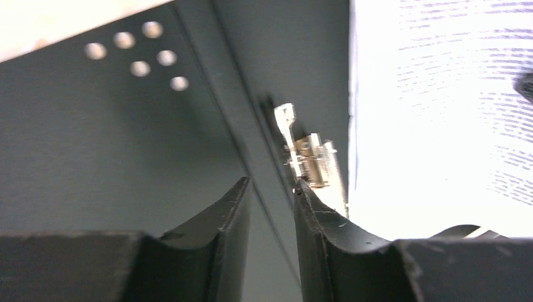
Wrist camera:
Check whether the metal spine clip at (312,160) sits less than 4 centimetres away from the jaw tips. Write 1 for yes and 0 for no.

0

